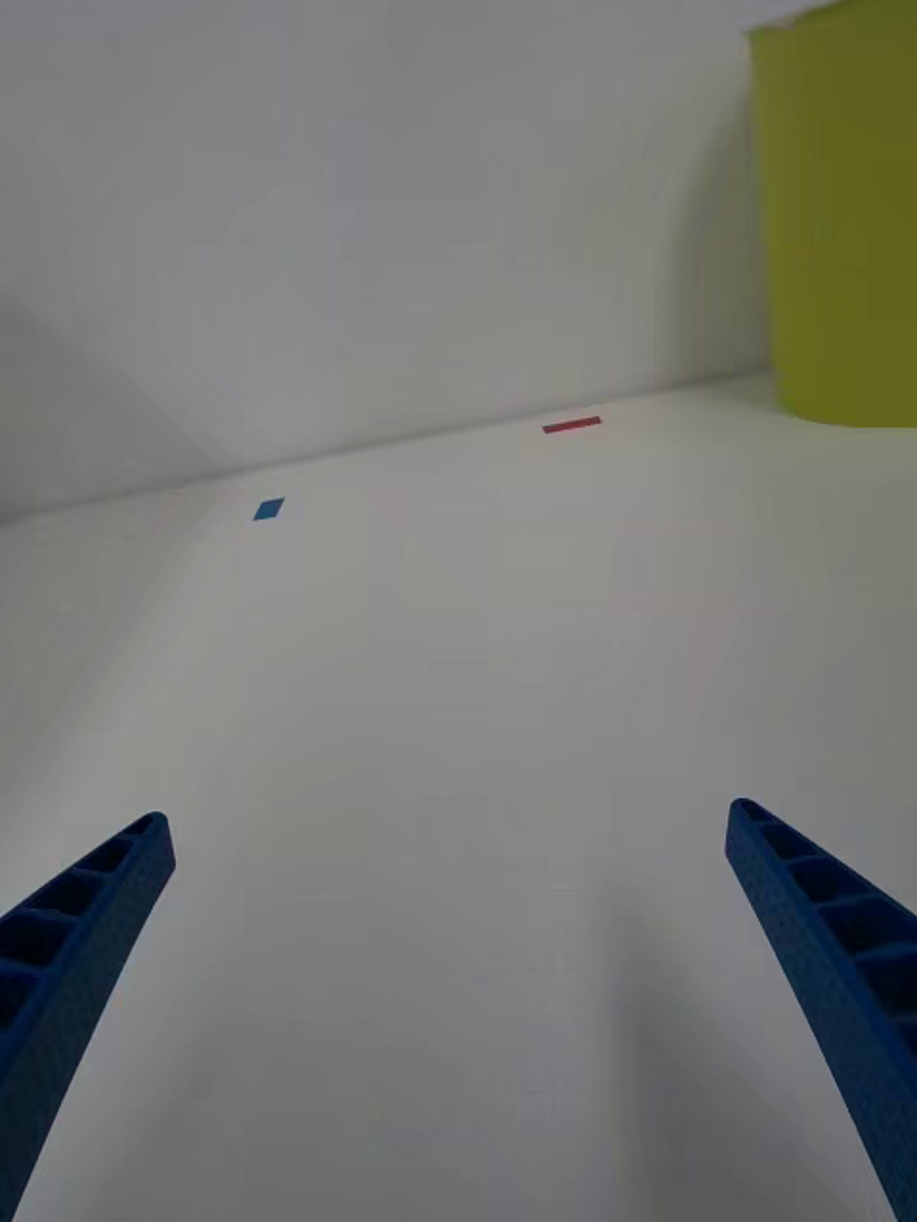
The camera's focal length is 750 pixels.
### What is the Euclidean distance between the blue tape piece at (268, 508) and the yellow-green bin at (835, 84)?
43.0 cm

